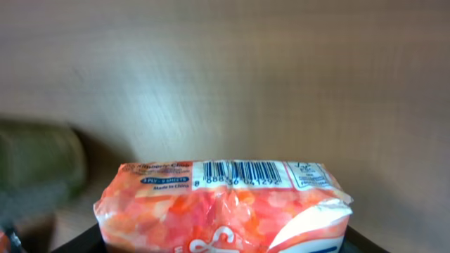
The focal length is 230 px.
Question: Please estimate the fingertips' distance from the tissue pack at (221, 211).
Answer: Approximately 37 mm

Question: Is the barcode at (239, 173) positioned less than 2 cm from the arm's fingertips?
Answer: No

